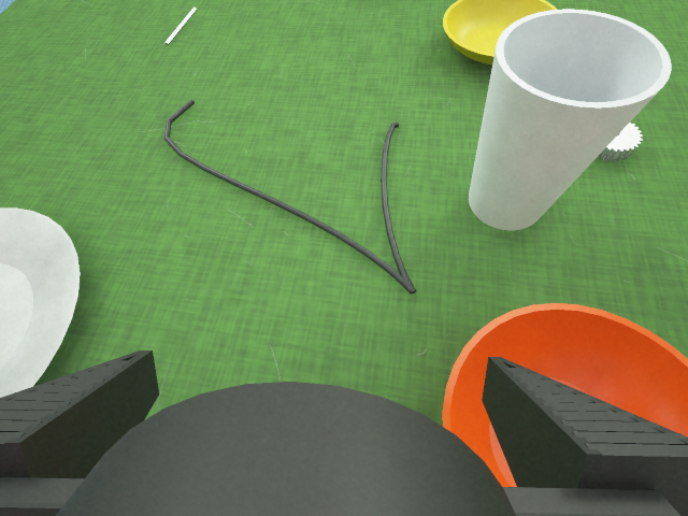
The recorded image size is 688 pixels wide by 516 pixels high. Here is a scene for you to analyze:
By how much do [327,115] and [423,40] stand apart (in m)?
0.12

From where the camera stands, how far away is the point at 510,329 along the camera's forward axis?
167 millimetres

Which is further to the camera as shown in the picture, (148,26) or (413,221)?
(148,26)

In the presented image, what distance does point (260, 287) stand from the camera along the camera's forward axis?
0.22 metres

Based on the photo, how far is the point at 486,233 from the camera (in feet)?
0.73

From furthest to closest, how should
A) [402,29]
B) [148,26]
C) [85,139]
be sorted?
[148,26] > [402,29] > [85,139]

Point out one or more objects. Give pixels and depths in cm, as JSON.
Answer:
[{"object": "bowl", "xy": [485, 24], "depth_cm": 32.1}, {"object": "cup", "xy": [549, 128], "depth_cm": 14.7}]

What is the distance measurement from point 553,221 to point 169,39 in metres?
0.38

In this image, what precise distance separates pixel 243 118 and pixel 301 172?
80mm

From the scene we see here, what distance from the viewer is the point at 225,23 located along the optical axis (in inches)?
14.35

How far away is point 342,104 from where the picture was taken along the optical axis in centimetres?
29.1

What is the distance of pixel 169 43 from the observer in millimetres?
353

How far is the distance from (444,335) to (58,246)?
24.2 cm

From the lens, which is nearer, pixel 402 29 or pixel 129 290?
pixel 129 290

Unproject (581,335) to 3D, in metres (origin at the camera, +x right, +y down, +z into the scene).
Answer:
(0.111, 0.036, 0.168)

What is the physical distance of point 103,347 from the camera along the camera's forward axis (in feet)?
0.68

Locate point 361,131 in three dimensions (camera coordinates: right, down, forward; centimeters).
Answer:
(1.4, -9.7, 27.5)

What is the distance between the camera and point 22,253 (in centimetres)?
23.4
